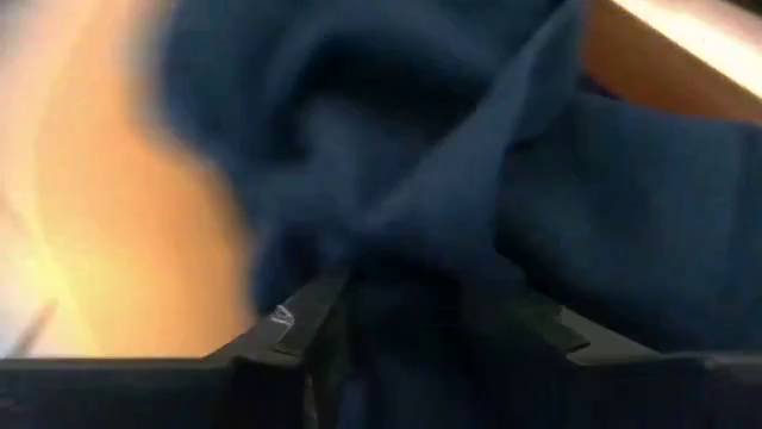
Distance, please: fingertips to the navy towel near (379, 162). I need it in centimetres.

The navy towel near (379, 162) is 3.4 centimetres away.

